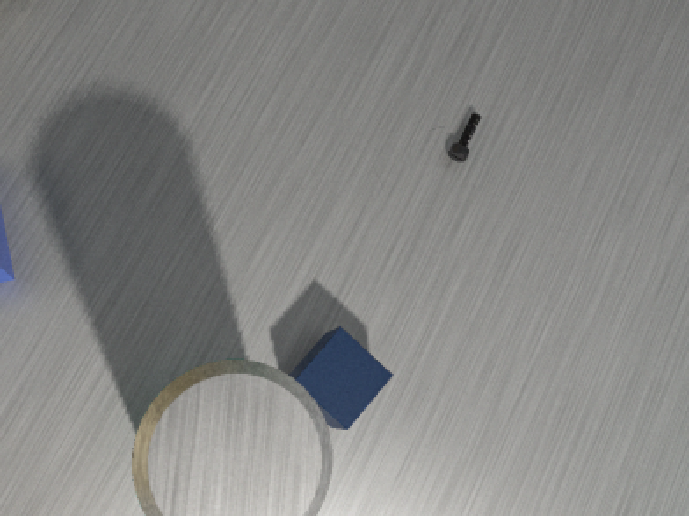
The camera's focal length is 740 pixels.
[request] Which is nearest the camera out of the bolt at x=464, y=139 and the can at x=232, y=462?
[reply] can
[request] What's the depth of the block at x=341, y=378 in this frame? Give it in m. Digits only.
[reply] 0.303
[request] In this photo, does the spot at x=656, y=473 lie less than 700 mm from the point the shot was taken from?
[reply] yes
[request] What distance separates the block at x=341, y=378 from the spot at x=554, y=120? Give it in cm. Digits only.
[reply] 18.1
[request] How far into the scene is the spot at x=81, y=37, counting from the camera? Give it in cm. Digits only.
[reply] 33.6
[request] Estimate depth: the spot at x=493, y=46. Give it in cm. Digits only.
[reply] 38.6
